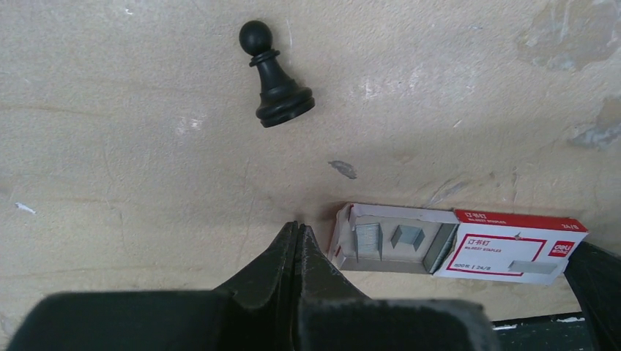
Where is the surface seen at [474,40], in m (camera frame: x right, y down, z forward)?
(0.056, -0.049, 0.110)

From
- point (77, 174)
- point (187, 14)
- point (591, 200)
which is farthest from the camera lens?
point (591, 200)

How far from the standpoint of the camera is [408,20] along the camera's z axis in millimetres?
106

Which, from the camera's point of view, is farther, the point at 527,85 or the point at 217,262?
the point at 217,262

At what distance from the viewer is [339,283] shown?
80 millimetres

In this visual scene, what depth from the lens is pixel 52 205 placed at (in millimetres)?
143

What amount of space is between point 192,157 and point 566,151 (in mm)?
163

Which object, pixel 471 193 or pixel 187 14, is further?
pixel 471 193

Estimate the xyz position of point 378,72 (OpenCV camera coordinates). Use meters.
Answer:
(0.023, -0.039, 0.115)

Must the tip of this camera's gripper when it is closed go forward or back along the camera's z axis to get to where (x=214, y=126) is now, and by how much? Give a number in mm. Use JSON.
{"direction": "back", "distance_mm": 23}

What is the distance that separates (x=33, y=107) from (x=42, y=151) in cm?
2.0

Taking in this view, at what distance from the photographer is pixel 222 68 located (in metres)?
0.112

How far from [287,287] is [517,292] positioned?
18.3 centimetres

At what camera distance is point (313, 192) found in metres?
0.145

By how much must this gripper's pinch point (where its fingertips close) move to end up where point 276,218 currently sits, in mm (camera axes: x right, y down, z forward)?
(-11, -5, 5)

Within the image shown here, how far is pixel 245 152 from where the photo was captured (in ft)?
0.433

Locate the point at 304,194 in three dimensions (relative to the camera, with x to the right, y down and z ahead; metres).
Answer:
(-0.005, 0.007, 0.145)

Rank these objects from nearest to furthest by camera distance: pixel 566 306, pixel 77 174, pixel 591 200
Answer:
1. pixel 77 174
2. pixel 591 200
3. pixel 566 306

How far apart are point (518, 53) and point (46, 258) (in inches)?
9.30

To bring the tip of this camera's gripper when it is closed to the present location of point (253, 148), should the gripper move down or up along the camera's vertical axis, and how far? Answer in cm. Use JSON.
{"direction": "up", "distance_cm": 3.7}

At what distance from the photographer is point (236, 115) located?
12.3cm

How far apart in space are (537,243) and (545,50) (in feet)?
0.309

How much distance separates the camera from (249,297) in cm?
6.8

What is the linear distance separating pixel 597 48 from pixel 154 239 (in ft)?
0.671

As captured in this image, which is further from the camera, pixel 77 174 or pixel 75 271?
pixel 75 271

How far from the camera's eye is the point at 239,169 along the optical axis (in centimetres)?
13.7

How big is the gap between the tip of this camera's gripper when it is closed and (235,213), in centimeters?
3.1
